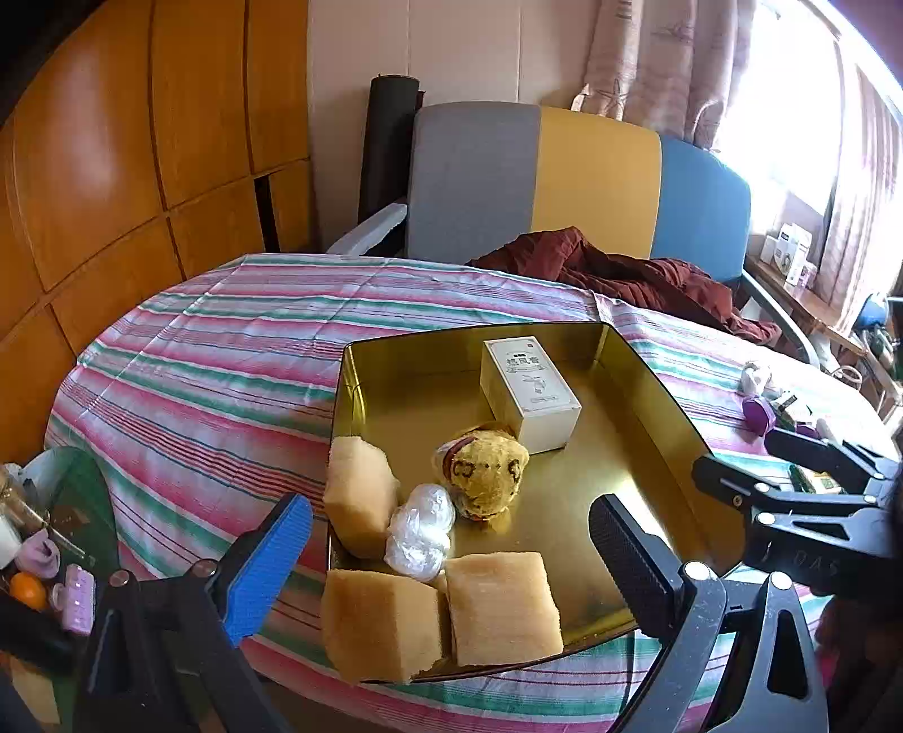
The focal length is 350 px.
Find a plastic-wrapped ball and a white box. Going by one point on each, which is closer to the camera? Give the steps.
Plastic-wrapped ball: at (419, 531), depth ≈ 19.2 cm
White box: at (530, 388), depth ≈ 26.9 cm
Compare the depths: 19.2 < 26.9
Closer: plastic-wrapped ball
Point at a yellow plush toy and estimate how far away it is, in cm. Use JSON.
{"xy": [485, 471], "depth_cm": 21.4}
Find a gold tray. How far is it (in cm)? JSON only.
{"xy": [650, 388], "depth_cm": 28.6}
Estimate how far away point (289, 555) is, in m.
0.091
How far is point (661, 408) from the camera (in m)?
0.273
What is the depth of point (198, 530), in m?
0.216
